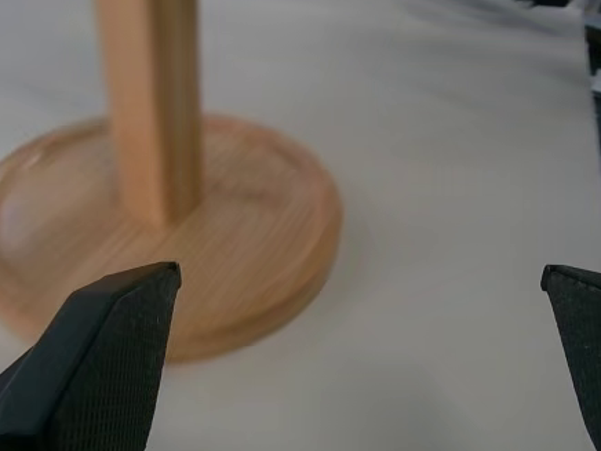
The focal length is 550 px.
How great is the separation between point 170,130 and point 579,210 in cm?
18.1

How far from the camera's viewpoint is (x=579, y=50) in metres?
0.40

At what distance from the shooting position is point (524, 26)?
0.43 m

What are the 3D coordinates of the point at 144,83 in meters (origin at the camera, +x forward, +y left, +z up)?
(0.152, 0.043, 0.039)

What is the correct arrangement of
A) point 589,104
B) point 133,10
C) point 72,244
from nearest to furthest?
point 133,10, point 72,244, point 589,104

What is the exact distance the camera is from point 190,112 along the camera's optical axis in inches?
6.58

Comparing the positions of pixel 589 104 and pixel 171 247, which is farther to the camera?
pixel 589 104

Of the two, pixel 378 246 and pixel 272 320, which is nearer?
pixel 272 320

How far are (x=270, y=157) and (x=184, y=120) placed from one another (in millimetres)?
60

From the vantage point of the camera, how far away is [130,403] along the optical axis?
77mm

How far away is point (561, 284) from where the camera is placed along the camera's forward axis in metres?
0.09

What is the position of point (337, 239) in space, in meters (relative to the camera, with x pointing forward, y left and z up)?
(0.189, -0.013, -0.005)

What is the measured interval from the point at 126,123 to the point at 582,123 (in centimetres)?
25.8

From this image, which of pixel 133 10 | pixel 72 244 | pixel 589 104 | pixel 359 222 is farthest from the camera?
pixel 589 104

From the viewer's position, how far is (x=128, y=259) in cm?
16.9

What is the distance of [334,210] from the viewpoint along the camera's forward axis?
19.7 centimetres

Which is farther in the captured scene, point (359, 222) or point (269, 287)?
point (359, 222)

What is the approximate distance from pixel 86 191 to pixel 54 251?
3.2cm

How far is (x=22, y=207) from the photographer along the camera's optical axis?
7.23 inches

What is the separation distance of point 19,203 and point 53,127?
0.07 metres

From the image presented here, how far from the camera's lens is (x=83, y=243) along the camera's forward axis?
6.81 inches

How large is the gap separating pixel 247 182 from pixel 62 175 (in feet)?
0.22

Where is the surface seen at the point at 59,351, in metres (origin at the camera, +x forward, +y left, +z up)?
(0.066, 0.029, -0.015)
